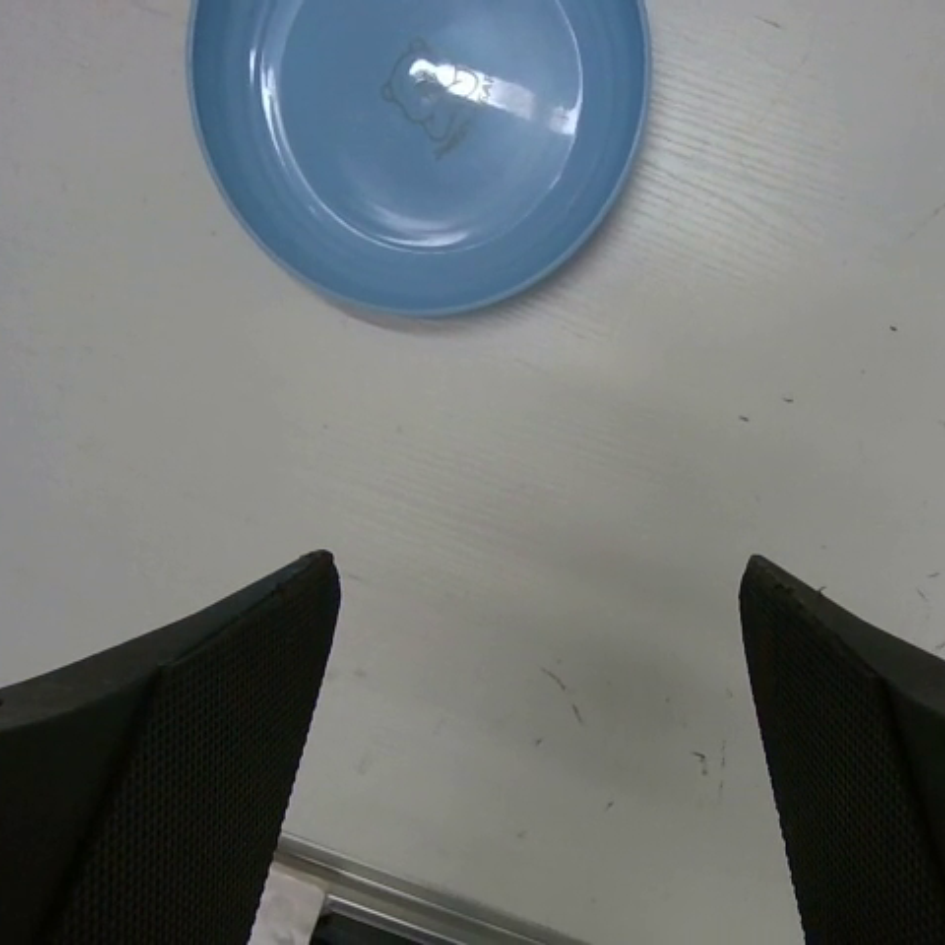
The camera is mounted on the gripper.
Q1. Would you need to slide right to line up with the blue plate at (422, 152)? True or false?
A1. False

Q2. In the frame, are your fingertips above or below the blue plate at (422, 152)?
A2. Below

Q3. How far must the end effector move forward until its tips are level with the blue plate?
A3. 0.256 m

